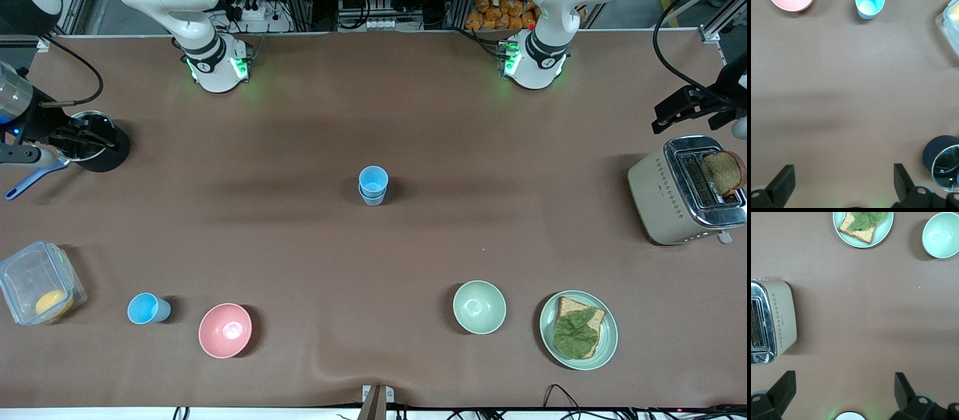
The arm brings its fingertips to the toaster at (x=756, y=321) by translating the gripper two hundred seventy-five millimetres left, twenty-three millimetres up and three hundred eighteen millimetres forward.
